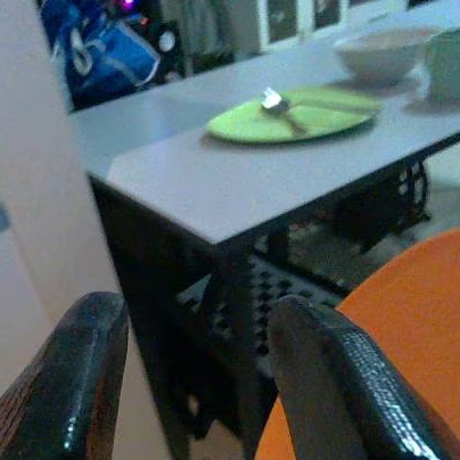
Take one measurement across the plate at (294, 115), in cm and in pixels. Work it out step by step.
True span ≈ 23.9 cm
Endpoints: (209, 131), (377, 100)
Apparent span = √((377 - 209)² + (131 - 100)²) = 171 px
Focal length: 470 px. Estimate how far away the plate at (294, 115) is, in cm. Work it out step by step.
Distance from the camera = focal length × true span / apparent span = 470 × 23.9 / 171 = 65.7 cm
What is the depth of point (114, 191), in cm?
59.4
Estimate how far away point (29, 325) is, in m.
0.568
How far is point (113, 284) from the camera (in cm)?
58.9
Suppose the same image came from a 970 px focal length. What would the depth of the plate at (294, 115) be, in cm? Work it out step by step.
Distance from the camera = focal length × true span / apparent span = 970 × 23.9 / 171 = 135.6 cm
